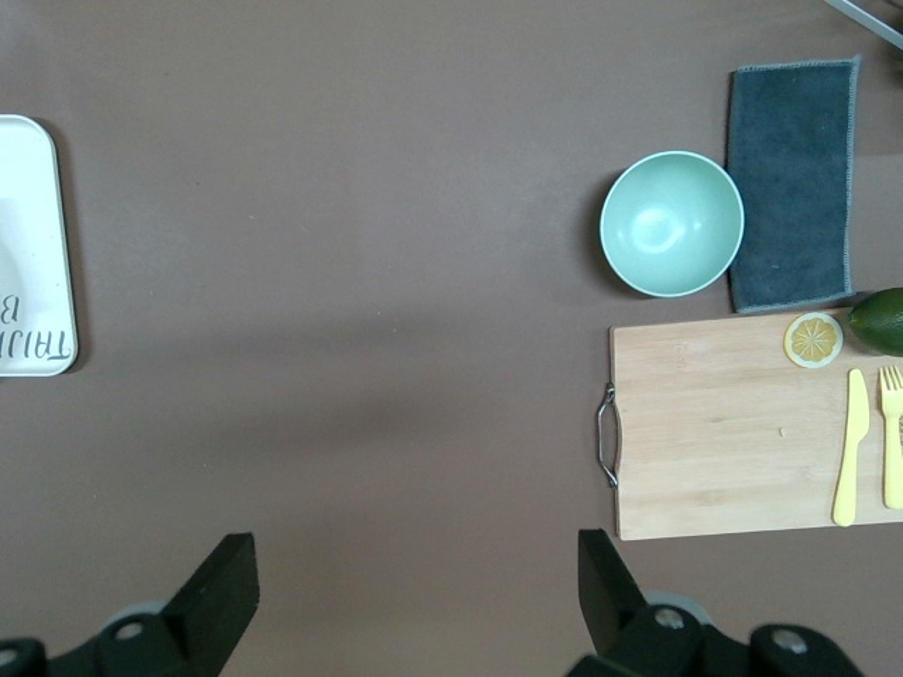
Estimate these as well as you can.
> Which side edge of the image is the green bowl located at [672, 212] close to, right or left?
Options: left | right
right
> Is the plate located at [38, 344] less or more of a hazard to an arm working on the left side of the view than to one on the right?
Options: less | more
more
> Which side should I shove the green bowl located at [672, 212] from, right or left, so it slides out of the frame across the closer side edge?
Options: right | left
left
